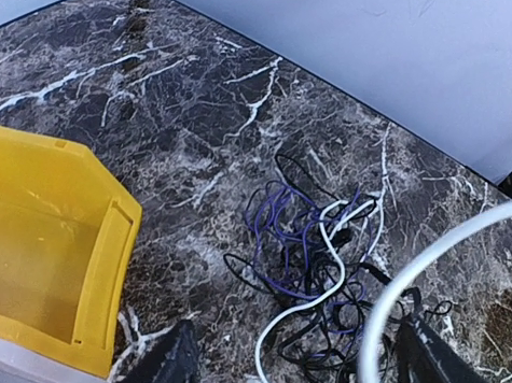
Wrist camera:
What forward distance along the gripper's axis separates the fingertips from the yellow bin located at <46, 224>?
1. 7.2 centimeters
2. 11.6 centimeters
2.

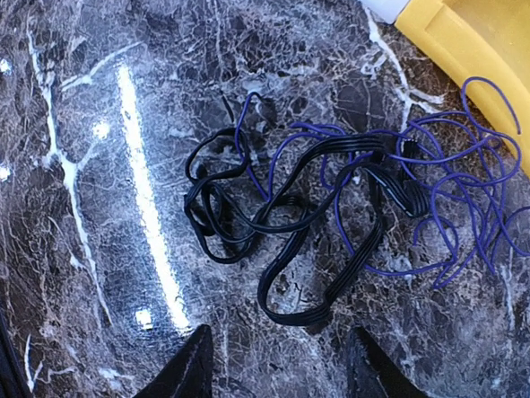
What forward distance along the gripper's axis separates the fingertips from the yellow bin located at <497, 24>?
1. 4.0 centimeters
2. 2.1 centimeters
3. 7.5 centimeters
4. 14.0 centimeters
4.

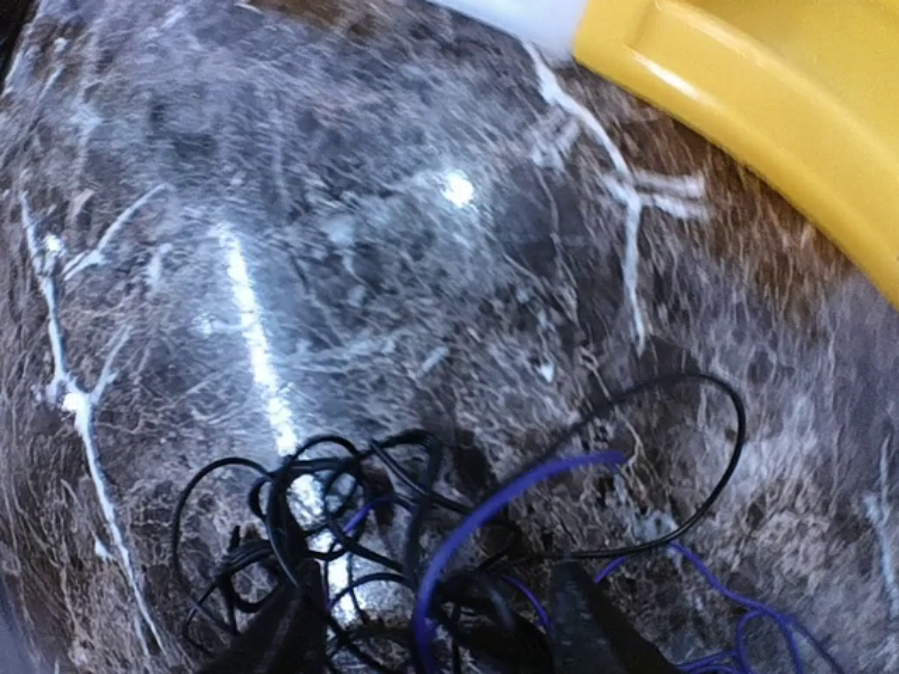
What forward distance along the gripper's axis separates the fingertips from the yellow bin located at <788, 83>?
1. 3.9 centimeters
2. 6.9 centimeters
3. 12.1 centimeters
1.

